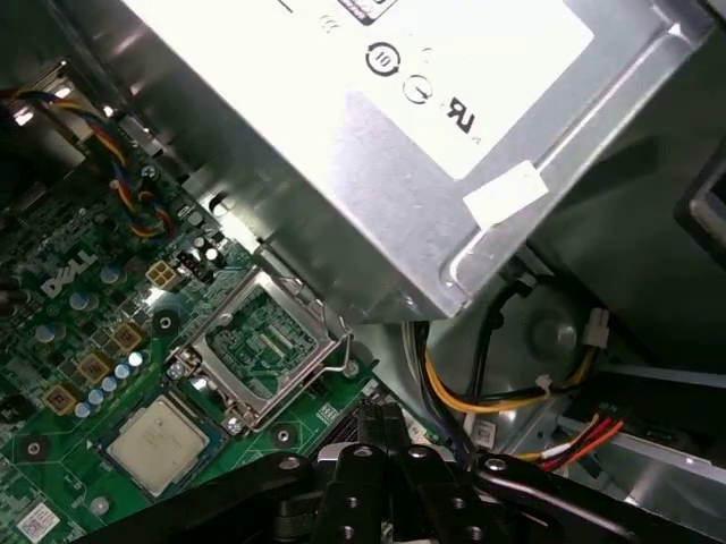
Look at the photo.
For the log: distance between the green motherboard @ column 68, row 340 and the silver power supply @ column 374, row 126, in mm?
Best guess: 187 mm.
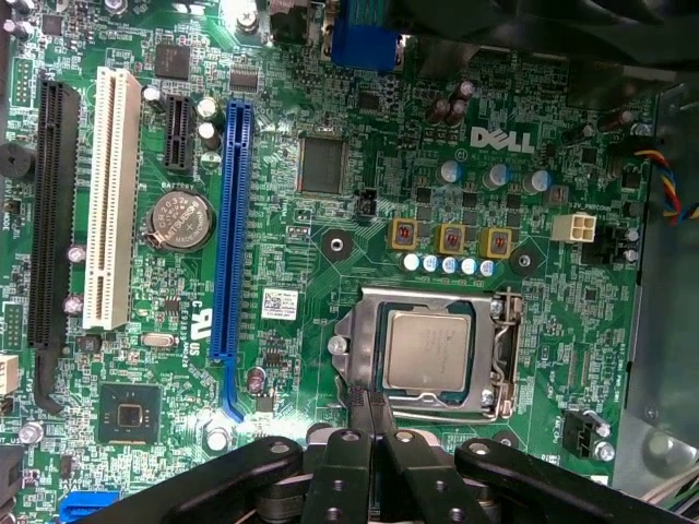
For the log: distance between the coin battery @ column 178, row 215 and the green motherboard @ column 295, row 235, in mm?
Best guess: 42 mm.
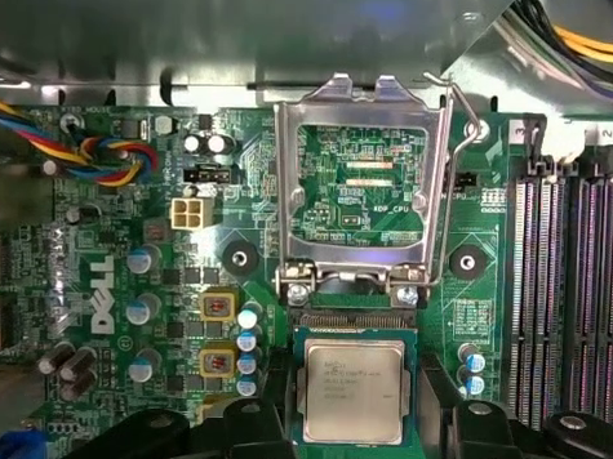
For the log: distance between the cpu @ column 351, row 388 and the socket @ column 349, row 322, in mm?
Best guess: 20 mm.
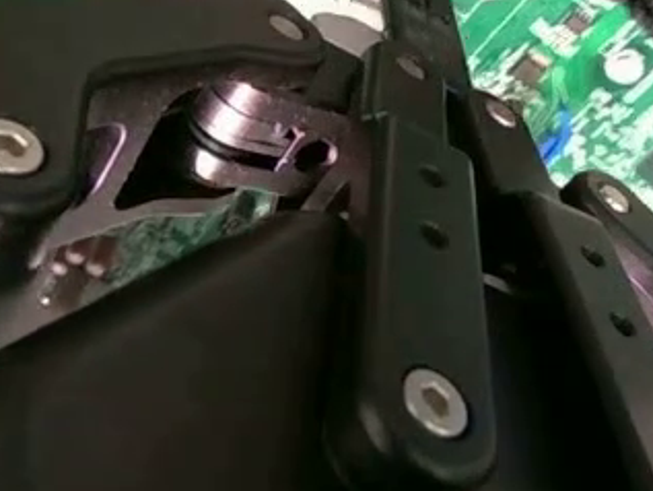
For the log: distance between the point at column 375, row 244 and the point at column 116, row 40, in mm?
Best guess: 39 mm.
